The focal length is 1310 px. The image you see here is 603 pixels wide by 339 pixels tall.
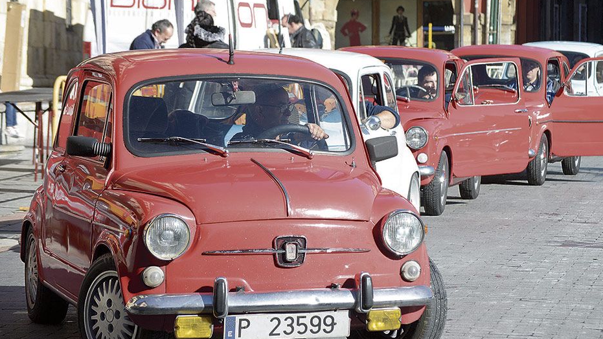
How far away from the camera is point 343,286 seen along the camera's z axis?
6.01m

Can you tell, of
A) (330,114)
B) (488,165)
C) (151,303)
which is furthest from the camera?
(488,165)

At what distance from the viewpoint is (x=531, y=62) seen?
52.5 feet

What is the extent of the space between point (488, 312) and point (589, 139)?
8.42 m

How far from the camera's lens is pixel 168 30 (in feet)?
49.4

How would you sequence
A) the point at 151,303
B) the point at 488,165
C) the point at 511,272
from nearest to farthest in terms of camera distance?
the point at 151,303
the point at 511,272
the point at 488,165

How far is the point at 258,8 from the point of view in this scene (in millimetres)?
20045

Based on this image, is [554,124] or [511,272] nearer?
[511,272]

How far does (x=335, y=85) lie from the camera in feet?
23.6

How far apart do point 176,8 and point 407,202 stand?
10780mm

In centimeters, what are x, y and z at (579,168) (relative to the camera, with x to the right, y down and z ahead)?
(383, -1, 1792)

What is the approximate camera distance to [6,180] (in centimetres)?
1587

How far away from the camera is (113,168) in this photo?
21.6ft

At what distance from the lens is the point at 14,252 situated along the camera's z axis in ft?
34.9

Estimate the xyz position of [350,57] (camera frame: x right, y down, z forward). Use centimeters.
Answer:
(40, -92, 1072)

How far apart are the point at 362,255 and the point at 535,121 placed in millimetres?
9274

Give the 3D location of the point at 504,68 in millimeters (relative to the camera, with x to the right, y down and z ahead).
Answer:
(2607, -1291, 16689)

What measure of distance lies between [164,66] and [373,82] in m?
4.12

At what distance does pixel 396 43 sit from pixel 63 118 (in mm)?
34297

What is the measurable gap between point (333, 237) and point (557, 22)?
4278 cm

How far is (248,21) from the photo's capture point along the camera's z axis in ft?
64.1

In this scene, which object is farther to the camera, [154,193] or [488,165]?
[488,165]

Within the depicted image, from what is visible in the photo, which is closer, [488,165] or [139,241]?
[139,241]
